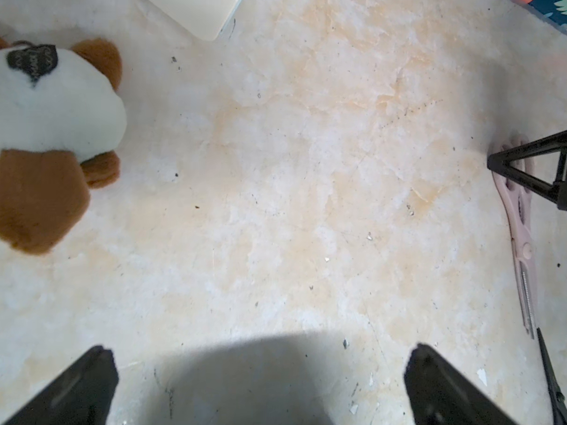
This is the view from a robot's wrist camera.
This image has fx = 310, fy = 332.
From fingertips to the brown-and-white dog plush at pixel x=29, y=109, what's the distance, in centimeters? Around 13.6 centimeters
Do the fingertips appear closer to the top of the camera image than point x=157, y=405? Yes
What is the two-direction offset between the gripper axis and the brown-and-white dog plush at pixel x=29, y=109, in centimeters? 10.2 centimeters to the left and 5.4 centimeters up
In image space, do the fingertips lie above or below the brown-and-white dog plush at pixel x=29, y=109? Below
